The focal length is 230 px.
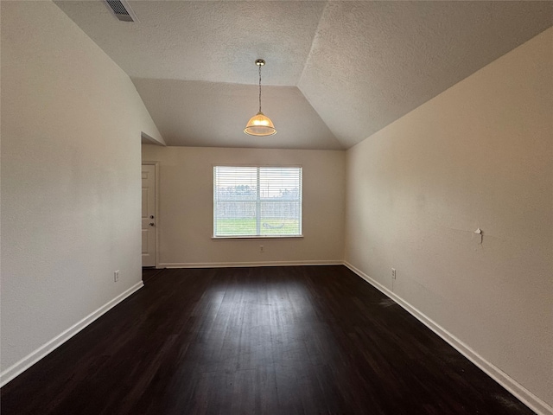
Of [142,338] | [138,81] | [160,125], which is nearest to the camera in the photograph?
[142,338]

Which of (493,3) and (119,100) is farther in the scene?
(119,100)

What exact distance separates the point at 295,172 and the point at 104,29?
11.6 feet

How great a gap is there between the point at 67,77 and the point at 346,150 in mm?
4395

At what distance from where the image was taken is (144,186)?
449 cm

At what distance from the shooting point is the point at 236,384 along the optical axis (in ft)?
5.42

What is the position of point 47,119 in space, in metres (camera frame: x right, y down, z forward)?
(-1.97, -0.75, 1.96)

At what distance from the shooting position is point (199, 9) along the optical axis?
2068 mm

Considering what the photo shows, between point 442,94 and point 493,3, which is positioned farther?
point 442,94

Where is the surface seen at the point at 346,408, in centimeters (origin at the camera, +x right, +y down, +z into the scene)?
(45, 129, 146)

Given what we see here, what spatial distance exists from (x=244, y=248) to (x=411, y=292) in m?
3.04

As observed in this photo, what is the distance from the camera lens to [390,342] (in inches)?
85.1

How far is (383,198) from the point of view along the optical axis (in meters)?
3.44

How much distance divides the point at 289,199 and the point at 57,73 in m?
3.76

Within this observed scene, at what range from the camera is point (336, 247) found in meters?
4.91

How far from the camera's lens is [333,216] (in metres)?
4.89

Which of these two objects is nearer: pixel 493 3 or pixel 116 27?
pixel 493 3

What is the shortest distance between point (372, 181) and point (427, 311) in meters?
2.01

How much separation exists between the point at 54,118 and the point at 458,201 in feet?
12.2

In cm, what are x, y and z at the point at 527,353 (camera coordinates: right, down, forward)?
(169, 98, 154)

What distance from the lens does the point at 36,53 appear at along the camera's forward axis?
1859 mm

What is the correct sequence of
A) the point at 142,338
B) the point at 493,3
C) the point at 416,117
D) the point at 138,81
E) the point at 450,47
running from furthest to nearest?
the point at 138,81
the point at 416,117
the point at 142,338
the point at 450,47
the point at 493,3

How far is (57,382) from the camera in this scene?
5.47 ft
